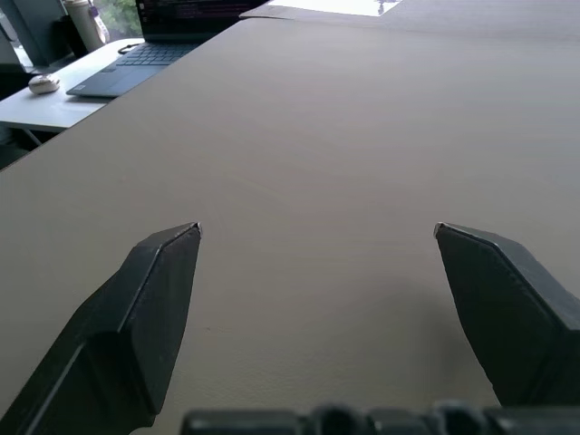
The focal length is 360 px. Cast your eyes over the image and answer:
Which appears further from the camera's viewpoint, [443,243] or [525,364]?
[443,243]

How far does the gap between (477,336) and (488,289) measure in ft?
0.037

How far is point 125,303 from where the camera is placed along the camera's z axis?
6.0 centimetres

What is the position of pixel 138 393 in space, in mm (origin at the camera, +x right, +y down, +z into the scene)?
(-28, 32, 65)

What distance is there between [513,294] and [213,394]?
61 millimetres

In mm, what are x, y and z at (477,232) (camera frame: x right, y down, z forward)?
(44, 3, 84)

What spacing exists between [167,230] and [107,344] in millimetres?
35

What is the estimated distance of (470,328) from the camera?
0.256ft

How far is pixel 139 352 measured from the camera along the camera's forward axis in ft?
0.197

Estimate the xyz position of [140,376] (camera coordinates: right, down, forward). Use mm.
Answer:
(-26, 28, 62)

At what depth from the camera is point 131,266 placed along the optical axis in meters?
0.069

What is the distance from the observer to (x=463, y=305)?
80mm

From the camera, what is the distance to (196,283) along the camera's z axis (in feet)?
0.283

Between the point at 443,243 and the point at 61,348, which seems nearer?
the point at 61,348

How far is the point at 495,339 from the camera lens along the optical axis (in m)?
0.071

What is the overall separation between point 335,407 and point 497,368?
34mm

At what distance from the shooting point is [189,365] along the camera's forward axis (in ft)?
0.237

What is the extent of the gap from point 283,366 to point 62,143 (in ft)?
0.488

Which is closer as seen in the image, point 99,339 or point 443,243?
point 99,339

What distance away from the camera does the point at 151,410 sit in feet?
0.221
